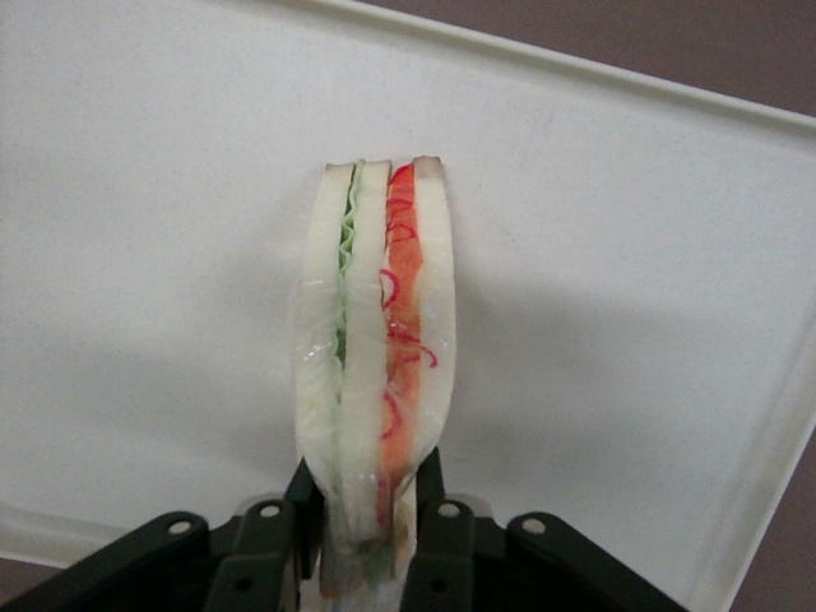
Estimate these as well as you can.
Prompt: how far is the tray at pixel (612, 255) away from the gripper tips
Answer in mm. Answer in JSON.
Response: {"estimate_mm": 131}

Prompt: Gripper-to-sandwich alignment offset, please. Answer in mm. Answer in JSON. Use signs: + is right and down.
Response: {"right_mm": 2, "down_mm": -47}

